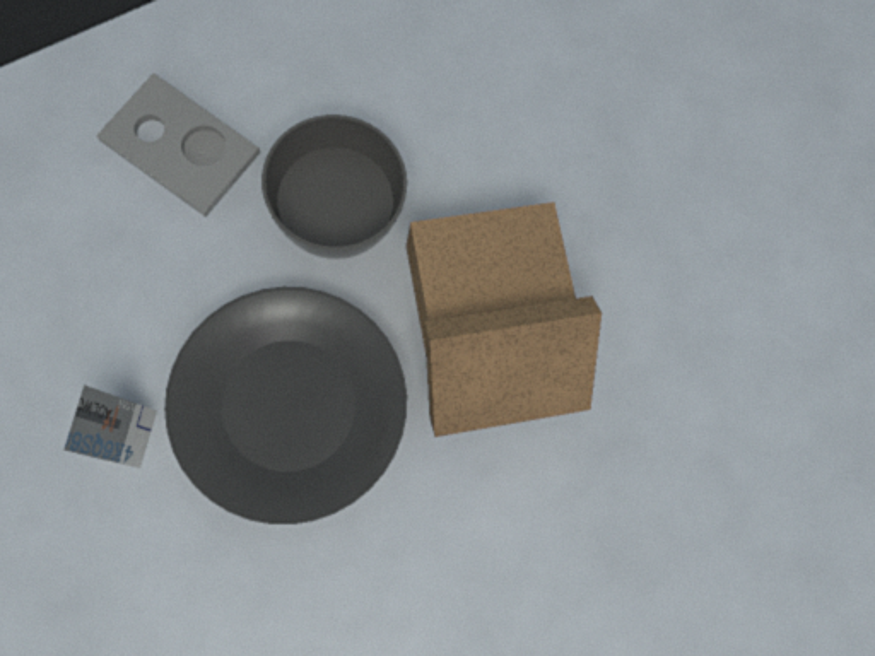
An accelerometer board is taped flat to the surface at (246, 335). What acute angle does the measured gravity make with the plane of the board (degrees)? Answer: 65
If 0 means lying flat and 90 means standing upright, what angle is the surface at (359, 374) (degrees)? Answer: 25
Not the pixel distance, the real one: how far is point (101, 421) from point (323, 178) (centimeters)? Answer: 23.4
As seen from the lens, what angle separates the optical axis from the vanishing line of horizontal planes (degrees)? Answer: 76
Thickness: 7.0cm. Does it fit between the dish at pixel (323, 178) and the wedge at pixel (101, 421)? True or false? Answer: True
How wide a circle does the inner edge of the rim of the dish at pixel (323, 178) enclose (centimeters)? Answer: 9.6
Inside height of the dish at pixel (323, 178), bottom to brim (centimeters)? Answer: 3.7
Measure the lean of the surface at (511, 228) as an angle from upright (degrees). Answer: 90
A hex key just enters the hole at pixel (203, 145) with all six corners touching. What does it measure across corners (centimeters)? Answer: 3.2
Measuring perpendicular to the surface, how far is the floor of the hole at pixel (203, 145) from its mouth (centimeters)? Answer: 0.8
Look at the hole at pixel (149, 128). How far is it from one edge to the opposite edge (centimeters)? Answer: 2.2
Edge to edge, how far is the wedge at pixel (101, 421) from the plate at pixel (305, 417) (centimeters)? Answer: 1.5
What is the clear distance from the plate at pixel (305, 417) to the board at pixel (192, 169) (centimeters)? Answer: 7.1
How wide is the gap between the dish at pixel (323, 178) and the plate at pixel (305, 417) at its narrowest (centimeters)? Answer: 2.5
